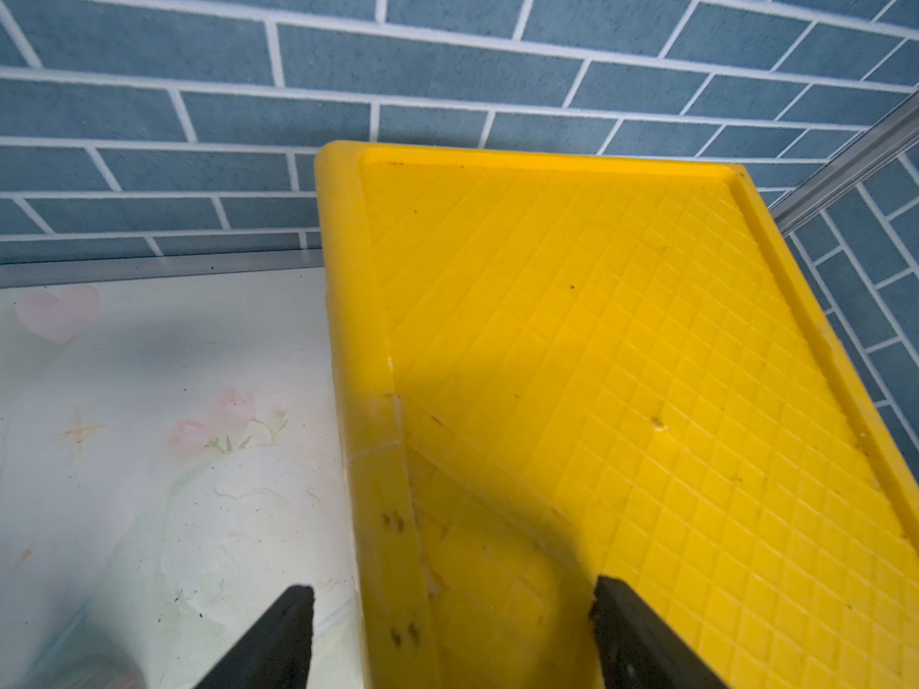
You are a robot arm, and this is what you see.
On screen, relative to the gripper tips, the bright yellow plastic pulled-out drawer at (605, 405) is higher.
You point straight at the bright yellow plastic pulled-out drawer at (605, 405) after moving 0.05 m to the right and 0.03 m up.
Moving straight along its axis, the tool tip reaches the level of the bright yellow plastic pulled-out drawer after 0.04 m.
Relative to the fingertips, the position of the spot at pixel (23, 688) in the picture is lower.
